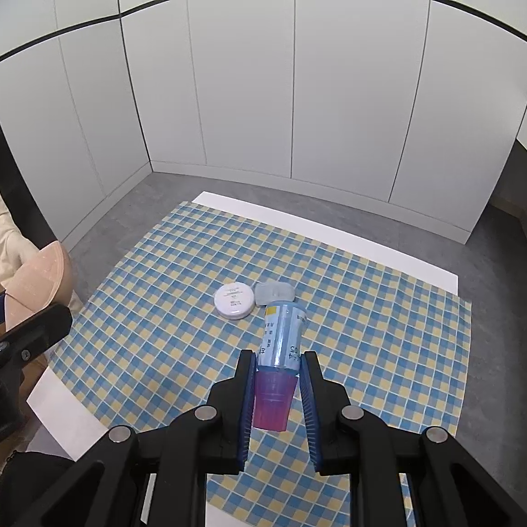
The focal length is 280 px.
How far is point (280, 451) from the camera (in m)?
0.278
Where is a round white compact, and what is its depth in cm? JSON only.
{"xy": [234, 301], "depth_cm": 38.3}
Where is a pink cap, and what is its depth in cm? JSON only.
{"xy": [270, 401], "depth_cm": 10.8}
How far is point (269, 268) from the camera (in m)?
0.439
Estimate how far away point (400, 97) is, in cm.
77.6
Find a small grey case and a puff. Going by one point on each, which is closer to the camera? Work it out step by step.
Small grey case: at (273, 290), depth ≈ 39.7 cm
Puff: at (43, 283), depth ≈ 11.8 cm
Compare the depths: 11.8 < 39.7
Answer: puff
